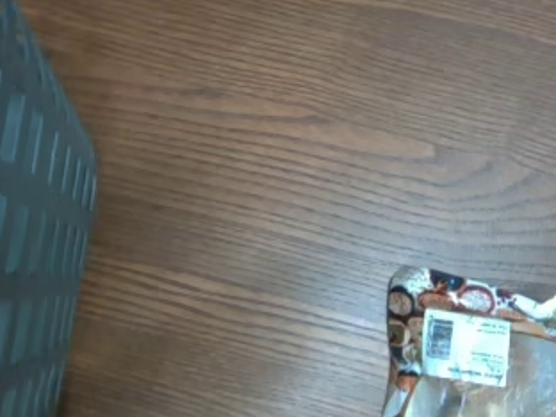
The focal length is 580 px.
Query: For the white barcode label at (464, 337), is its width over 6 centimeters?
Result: no
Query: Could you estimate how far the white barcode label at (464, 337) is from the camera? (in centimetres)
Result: 33.9
